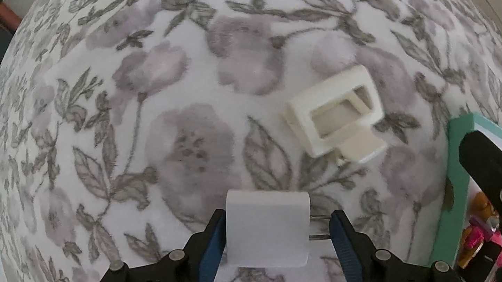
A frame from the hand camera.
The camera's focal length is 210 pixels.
Prompt: Does the white block seen at (267, 225) measure less than 3 cm from side to side?
A) No
B) Yes
Response: A)

Prompt: Any idea how far the floral blanket seen at (149, 74) is from the white block seen at (267, 225)?
A) 13 cm
B) 20 cm
Response: A)

Prompt: Depth-wise, which is further back, the white block seen at (267, 225) or the floral blanket?
A) the floral blanket
B) the white block
Response: A)

